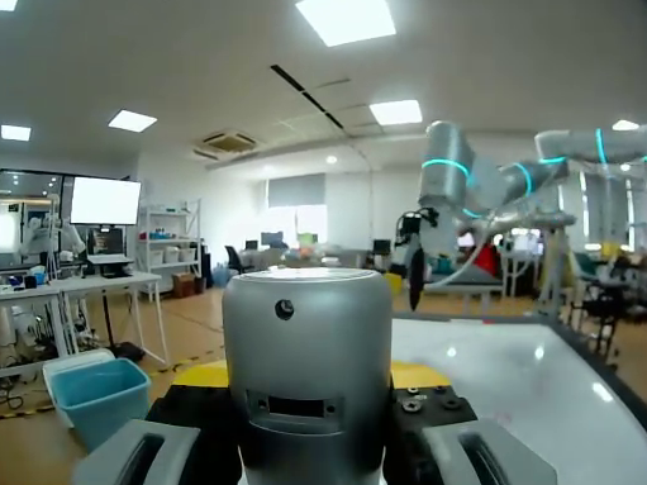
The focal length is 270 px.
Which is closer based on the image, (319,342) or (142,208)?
(319,342)

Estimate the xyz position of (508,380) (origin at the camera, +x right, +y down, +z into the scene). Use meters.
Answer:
(0.330, 0.242, 0.345)

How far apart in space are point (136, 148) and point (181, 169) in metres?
1.124

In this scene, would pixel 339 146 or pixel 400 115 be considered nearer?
pixel 400 115

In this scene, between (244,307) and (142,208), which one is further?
(142,208)

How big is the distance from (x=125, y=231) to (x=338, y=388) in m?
5.258

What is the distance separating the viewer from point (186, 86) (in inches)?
88.27

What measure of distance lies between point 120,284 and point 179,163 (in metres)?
4.057

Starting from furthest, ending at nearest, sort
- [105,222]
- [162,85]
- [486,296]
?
1. [162,85]
2. [105,222]
3. [486,296]

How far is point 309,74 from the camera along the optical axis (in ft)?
7.568

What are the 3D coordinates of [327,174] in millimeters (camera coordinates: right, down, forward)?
(83, -1421, 5462)

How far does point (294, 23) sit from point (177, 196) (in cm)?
409.2

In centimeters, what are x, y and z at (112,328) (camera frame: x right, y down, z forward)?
(-241.3, 97.8, 224.9)

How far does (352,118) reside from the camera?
3.405 metres

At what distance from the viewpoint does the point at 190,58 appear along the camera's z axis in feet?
5.872

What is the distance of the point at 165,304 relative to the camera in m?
3.424

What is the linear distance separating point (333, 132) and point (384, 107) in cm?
114.0

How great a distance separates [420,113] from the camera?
309.9cm

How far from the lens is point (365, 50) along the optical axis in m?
1.897

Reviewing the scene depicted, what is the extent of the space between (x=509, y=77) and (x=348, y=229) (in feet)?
13.217

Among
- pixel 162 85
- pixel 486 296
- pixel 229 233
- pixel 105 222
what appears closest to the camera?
pixel 486 296

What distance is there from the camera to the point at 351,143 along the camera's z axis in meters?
4.073

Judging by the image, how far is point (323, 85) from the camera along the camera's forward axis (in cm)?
254.6
